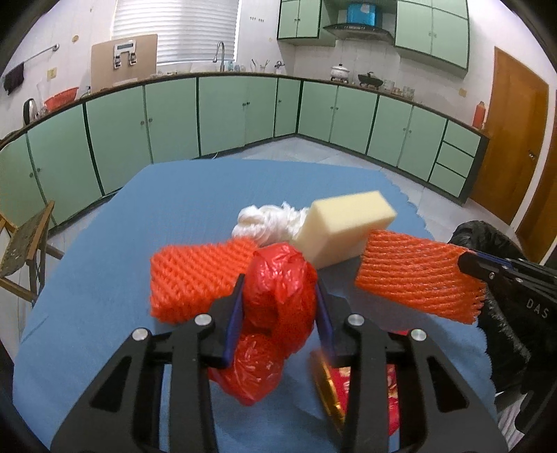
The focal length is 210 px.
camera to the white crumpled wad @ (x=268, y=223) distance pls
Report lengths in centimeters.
21.8 centimeters
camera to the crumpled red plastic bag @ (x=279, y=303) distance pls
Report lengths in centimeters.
9.0 centimeters
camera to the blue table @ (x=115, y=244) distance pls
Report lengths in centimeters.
22.4 centimeters
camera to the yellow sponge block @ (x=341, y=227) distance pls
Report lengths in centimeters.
16.9 centimeters
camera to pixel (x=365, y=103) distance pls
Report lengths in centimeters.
182.1 centimeters
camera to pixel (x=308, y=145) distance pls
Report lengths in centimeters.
232.5 centimeters
